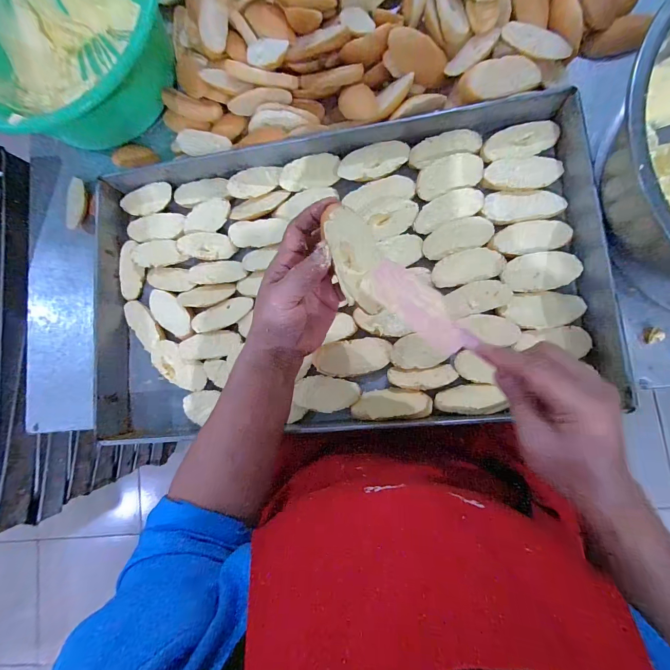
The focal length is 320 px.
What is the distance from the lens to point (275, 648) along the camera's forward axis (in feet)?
0.74

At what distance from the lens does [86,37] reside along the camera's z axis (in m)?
0.53

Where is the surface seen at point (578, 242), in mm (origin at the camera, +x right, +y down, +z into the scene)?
(283, -108, 374)

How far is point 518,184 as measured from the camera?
0.39 m

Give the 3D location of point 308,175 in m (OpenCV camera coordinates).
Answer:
(-0.036, -0.214, 0.432)

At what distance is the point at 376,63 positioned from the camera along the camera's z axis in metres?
0.41

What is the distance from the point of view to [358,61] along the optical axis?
409 millimetres

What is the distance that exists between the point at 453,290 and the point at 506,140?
204mm

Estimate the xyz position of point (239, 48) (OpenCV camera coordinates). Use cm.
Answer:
(-13.1, -39.4, 44.3)

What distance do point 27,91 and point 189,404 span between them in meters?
0.56

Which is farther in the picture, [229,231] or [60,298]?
[60,298]

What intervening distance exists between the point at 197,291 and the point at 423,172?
1.109 ft

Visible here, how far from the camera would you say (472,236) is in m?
0.39

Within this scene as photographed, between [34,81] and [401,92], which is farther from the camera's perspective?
[34,81]

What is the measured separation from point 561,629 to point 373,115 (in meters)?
0.52

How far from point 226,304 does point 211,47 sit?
1.123ft

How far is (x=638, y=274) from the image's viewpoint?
1.119ft

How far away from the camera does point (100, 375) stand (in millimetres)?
416

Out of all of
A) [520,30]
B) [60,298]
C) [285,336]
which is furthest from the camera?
[60,298]

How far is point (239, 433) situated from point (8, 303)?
55.7cm

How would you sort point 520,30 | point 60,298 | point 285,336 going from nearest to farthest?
point 285,336 → point 520,30 → point 60,298

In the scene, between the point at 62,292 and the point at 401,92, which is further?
the point at 62,292

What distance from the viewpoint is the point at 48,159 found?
0.52m
